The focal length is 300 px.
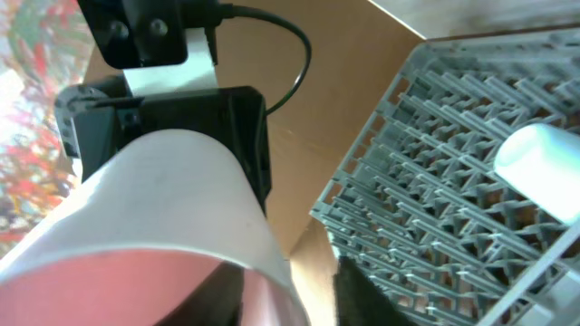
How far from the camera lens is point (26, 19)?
208.6cm

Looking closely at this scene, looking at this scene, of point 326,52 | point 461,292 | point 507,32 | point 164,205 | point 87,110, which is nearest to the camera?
point 164,205

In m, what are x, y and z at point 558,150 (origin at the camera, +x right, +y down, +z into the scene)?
(0.229, -0.010, 0.246)

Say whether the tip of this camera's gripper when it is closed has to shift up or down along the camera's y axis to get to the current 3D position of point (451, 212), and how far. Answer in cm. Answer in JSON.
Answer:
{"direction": "down", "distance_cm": 4.2}

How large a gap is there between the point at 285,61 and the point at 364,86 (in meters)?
0.244

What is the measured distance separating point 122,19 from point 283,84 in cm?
70.6

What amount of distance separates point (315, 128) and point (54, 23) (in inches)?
91.92

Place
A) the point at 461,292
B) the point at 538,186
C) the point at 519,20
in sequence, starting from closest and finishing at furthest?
the point at 538,186 < the point at 461,292 < the point at 519,20

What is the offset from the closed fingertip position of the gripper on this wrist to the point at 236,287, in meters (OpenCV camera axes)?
(-0.015, 0.001, -0.010)

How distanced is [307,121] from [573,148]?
0.669 m

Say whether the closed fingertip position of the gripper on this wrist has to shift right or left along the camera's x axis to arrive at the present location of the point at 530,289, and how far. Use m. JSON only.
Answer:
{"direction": "right", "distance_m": 0.213}

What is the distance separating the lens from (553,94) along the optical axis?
0.383 m

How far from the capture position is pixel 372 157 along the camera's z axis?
0.681 m

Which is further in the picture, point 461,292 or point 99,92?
point 461,292

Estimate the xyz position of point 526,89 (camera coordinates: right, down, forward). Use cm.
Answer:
(33.4, -10.3, 40.8)

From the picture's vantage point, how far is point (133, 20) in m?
0.148

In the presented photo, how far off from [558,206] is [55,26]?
9.402 ft

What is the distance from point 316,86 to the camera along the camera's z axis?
0.846 m

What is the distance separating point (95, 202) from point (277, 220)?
92.1 cm

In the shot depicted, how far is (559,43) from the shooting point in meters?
0.338

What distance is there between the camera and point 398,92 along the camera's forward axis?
26.28 inches

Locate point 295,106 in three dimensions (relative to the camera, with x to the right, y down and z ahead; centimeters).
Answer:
(2.5, -16.4, 86.0)

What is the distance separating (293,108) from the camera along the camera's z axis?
0.861 m

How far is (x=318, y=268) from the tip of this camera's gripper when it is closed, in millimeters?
750

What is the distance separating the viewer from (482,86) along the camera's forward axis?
495 millimetres

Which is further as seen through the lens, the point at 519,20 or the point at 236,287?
the point at 519,20

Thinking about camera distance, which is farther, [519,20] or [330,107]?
[330,107]
